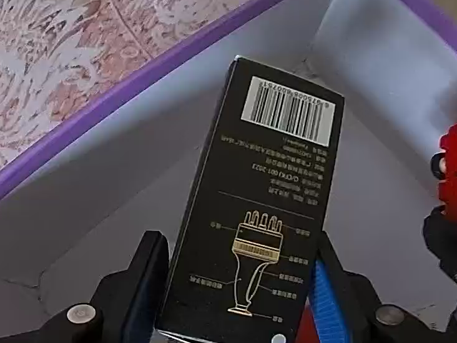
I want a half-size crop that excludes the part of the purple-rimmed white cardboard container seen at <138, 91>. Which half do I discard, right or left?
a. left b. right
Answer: a. left
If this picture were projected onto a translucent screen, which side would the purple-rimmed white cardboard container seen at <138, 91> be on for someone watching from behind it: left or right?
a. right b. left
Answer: a. right
